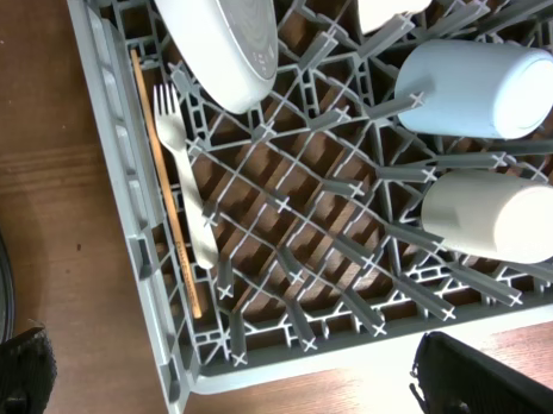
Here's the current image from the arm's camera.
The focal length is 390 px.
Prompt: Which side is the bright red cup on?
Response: There's no bright red cup; the coloured cup on the right is light blue.

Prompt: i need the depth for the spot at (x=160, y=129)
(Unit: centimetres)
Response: 31.8cm

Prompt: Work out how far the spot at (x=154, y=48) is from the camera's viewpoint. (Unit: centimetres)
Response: 32.8cm

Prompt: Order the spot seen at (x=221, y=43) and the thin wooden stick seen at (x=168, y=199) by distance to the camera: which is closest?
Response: the spot seen at (x=221, y=43)

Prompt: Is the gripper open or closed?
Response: It's open

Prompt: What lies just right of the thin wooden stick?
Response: It's a white fork.

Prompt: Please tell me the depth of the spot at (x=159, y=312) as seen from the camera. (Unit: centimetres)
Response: 27.1cm

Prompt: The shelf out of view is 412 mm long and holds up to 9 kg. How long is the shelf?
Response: 412 mm

